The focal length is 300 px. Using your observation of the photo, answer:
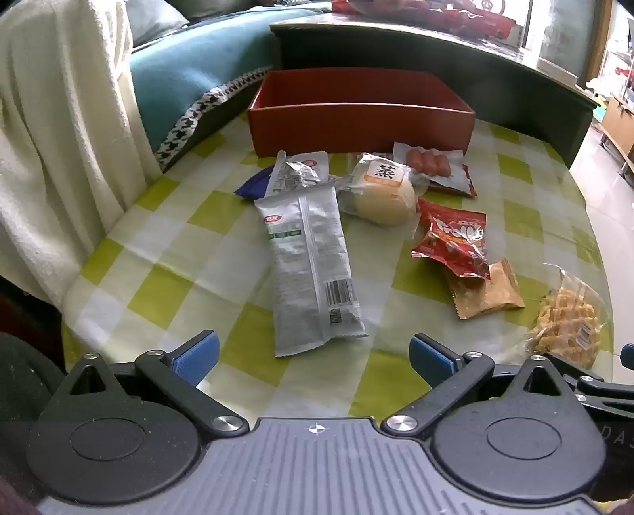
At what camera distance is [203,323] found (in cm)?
23.2

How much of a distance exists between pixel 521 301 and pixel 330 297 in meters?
0.177

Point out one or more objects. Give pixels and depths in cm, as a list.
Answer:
- sausage pack (431, 166): 29.8 cm
- tan sachet (487, 293): 22.5 cm
- bagged waffle (566, 321): 17.9 cm
- green-checked tablecloth (166, 253): 27.1 cm
- red Trolli bag (455, 241): 24.2 cm
- wrapped bun (382, 194): 25.2 cm

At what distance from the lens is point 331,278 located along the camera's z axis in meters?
0.224

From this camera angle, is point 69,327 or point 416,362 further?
point 69,327

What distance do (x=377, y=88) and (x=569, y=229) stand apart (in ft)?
1.207

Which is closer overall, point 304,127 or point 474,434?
point 474,434

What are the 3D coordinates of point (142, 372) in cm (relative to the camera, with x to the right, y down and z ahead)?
(-5.5, 3.3, 7.8)

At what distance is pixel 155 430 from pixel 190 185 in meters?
0.329

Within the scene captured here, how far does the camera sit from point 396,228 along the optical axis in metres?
0.278

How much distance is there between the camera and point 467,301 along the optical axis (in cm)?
22.6

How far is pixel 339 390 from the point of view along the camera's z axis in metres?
0.203

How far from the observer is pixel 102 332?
0.223 m

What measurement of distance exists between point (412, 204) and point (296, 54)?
419mm

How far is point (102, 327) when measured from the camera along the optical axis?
8.87 inches

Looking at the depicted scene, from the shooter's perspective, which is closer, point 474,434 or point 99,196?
point 474,434

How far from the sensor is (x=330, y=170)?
1.087ft

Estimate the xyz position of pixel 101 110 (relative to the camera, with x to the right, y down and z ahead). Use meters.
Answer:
(-0.225, -0.164, 0.216)
